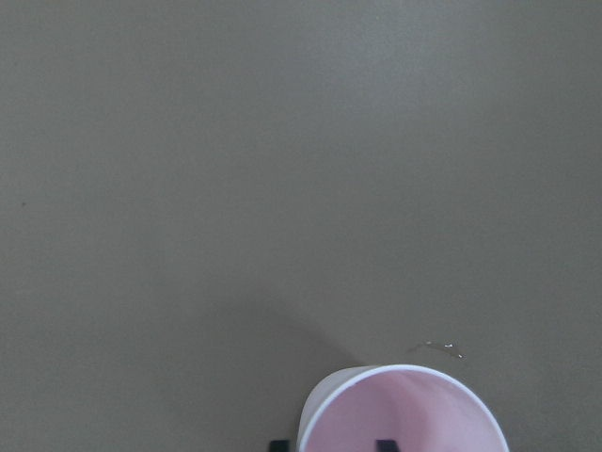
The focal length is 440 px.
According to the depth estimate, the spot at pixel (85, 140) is 24.1 cm from the camera.
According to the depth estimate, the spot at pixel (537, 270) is 25.6 cm from the camera.
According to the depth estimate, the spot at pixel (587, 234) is 26.4 cm from the camera.
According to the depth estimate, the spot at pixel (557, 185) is 26.7 cm from the camera.
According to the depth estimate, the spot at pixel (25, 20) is 24.9 cm from the camera.
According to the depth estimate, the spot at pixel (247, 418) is 22.5 cm from the camera.
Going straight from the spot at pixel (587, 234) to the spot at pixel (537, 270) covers 4.1 cm.
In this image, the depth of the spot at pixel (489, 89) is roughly 27.4 cm.
